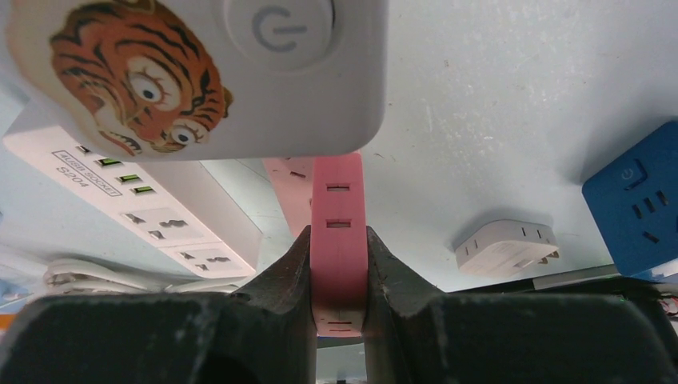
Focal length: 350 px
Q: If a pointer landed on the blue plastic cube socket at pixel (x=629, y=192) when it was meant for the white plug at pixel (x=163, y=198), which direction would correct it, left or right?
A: left
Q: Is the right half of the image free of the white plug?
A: yes
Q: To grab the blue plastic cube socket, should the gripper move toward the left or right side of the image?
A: right
